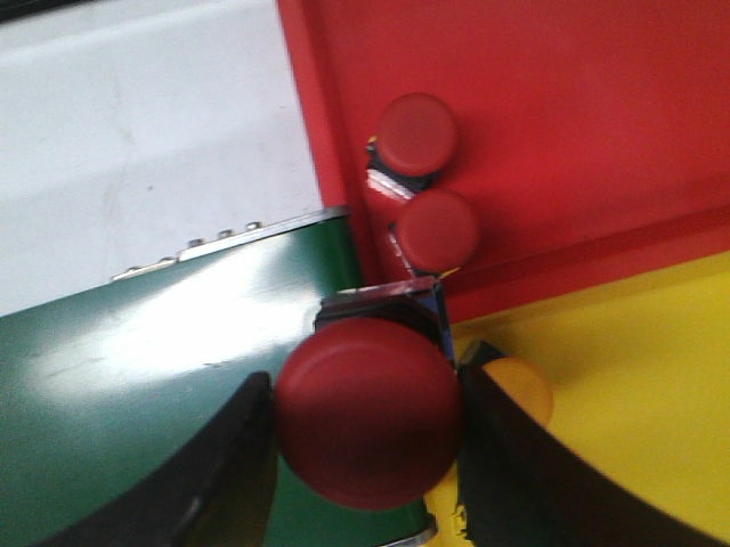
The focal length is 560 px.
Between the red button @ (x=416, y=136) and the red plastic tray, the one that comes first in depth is the red button.
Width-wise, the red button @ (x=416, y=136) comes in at 3.6 centimetres.
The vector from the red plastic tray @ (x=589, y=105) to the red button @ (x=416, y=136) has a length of 13.7 centimetres.
